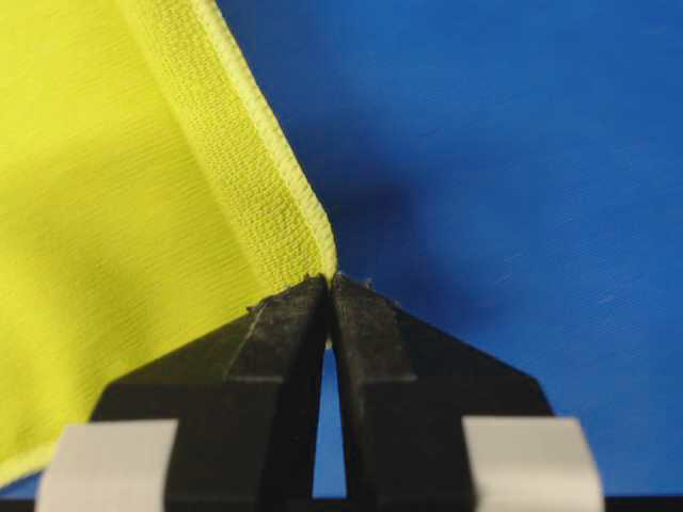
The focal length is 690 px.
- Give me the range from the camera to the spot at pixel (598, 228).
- The spot at pixel (598, 228) sits about 216 mm away.
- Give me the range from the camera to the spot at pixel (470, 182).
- The spot at pixel (470, 182) sits about 215 mm away.
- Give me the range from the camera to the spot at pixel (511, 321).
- The spot at pixel (511, 321) sits about 207 mm away.
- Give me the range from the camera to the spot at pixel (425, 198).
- The spot at pixel (425, 198) sits about 211 mm away.
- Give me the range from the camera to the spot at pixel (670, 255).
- The spot at pixel (670, 255) sits about 216 mm away.
